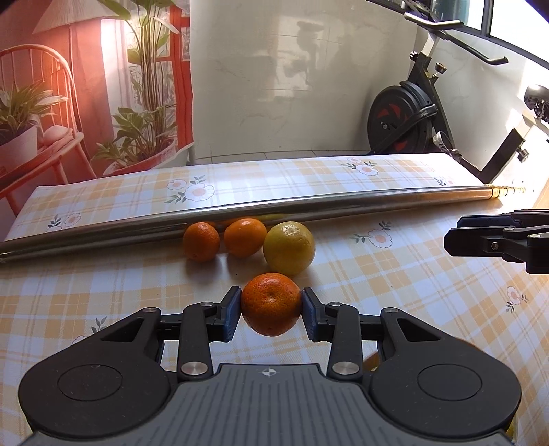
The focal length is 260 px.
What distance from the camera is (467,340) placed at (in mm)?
183

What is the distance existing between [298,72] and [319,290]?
1288 millimetres

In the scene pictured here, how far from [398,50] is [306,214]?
4.974 feet

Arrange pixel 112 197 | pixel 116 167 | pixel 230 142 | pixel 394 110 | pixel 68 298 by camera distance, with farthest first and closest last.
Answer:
pixel 230 142 → pixel 394 110 → pixel 116 167 → pixel 112 197 → pixel 68 298

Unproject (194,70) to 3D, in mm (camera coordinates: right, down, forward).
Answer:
(-356, -757, 996)

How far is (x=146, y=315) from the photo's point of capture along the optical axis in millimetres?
88

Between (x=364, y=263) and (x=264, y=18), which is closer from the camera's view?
(x=364, y=263)

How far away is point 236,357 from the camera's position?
0.176 m

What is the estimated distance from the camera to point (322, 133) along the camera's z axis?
1.450 meters

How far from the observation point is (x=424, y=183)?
0.389m

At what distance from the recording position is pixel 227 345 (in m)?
0.182

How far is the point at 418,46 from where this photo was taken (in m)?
1.047

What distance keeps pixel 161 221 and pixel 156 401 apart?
216 millimetres

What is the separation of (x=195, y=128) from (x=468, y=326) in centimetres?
132.4

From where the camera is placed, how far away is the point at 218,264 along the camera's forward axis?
23.8 centimetres

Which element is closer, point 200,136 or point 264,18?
point 264,18

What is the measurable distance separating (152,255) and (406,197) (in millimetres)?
315

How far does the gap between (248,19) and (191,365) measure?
1.324 metres

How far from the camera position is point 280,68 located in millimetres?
1115

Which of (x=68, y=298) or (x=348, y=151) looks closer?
(x=68, y=298)

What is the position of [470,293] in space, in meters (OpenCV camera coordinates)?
(0.232, 0.071, 0.223)

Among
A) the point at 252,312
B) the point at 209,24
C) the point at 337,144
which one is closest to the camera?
the point at 252,312

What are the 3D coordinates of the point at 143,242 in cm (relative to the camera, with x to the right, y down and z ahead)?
(-13.0, 1.1, 24.3)
